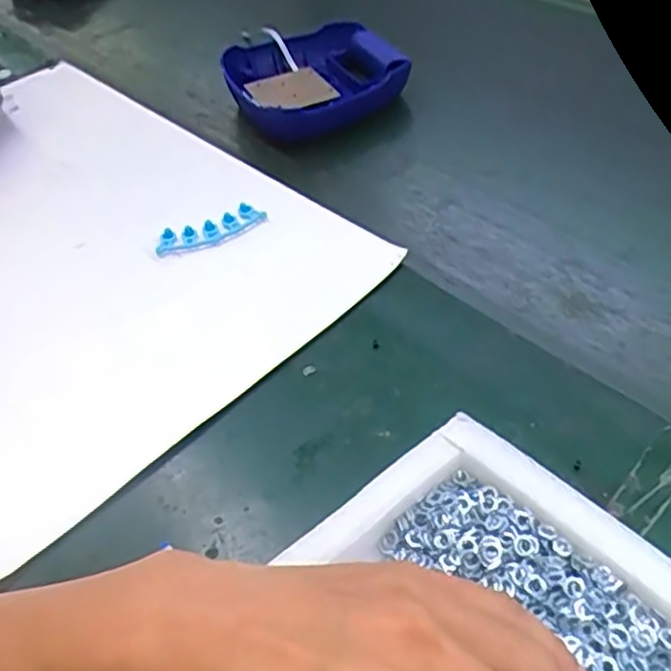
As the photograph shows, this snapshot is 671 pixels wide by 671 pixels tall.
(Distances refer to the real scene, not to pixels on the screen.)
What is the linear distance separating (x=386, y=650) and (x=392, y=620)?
11 millimetres

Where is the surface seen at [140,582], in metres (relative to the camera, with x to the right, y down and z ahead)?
(-0.078, 0.099, 0.270)

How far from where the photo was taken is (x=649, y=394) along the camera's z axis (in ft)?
1.419

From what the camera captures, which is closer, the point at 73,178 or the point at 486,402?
the point at 486,402

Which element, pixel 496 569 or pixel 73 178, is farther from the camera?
pixel 73 178

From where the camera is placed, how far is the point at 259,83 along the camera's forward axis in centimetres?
73.3

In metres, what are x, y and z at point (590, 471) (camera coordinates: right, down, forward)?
(0.153, 0.082, 0.403)

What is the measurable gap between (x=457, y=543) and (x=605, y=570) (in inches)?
2.80

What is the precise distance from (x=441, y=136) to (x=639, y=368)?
31.5 cm

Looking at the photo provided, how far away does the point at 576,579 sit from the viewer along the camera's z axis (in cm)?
32.6

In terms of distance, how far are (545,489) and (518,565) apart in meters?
0.042

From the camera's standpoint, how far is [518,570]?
33.3cm

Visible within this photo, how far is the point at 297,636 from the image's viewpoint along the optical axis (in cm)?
22.4

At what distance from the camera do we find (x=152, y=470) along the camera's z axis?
1.403 feet

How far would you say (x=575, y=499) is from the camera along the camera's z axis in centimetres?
34.2

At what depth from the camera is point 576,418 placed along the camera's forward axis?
1.386 feet

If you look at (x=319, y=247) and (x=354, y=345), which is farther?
(x=319, y=247)

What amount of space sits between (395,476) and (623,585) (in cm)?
12.2

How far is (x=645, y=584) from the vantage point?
12.44 inches

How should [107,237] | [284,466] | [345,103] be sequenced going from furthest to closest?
[107,237] → [345,103] → [284,466]

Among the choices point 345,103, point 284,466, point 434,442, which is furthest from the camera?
point 345,103

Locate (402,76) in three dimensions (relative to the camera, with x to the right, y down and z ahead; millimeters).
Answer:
(70, -268, 695)

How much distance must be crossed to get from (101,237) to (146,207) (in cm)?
8.2
